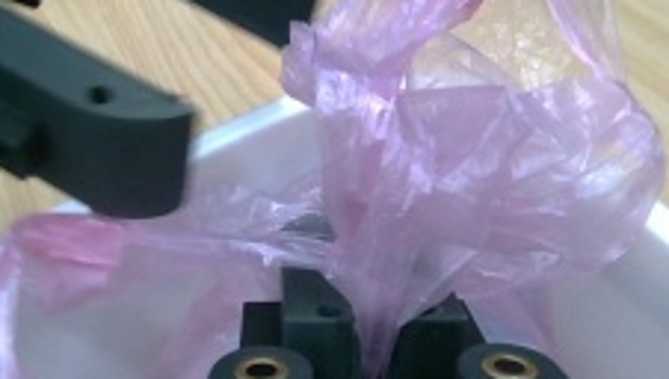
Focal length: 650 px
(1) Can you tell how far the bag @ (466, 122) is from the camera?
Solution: 9.2 centimeters.
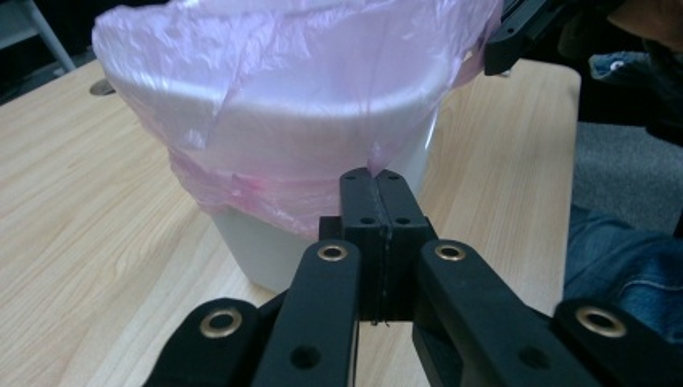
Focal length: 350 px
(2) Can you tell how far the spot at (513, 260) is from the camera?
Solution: 23.9 centimeters.
